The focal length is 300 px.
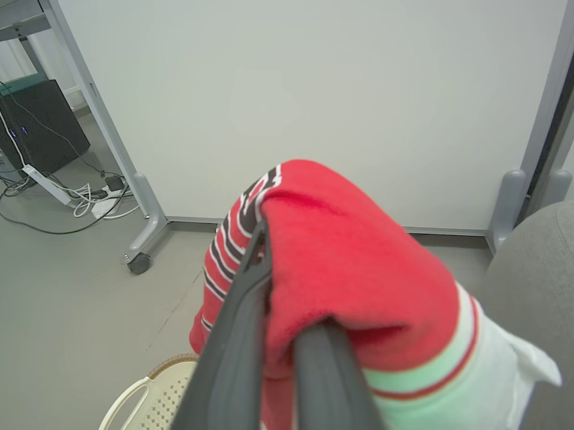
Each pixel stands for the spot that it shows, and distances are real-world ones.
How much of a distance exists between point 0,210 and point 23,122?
0.461 metres

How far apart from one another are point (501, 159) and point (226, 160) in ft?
1.994

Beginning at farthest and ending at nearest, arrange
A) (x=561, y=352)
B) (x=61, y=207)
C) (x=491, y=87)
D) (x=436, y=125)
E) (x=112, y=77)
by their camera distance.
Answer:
(x=61, y=207) > (x=112, y=77) > (x=436, y=125) > (x=491, y=87) > (x=561, y=352)

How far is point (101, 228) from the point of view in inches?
42.55

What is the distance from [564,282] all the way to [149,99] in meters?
0.815

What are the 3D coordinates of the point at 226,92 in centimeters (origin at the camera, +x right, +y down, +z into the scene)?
(-13.4, -26.9, 63.5)

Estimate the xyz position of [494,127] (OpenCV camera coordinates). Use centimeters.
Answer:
(39.0, -16.5, 54.5)

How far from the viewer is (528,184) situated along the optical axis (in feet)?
1.976

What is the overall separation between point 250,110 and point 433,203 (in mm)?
469

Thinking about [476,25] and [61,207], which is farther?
[61,207]

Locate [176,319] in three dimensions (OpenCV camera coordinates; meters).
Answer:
(-0.269, 0.256, 0.701)

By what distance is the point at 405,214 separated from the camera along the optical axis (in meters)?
0.713

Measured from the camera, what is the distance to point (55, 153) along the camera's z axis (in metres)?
1.609

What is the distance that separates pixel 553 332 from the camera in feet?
0.888

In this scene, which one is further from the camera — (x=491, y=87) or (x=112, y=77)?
(x=112, y=77)

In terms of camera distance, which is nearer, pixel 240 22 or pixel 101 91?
pixel 240 22

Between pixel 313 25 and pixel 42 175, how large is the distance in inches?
46.34

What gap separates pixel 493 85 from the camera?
19.84 inches

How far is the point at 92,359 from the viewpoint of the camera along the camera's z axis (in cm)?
64.6

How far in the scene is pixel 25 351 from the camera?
2.239ft

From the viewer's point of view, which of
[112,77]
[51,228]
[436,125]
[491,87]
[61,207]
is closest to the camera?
[491,87]

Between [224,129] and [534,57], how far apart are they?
605 mm

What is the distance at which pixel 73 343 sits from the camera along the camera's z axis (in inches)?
27.05
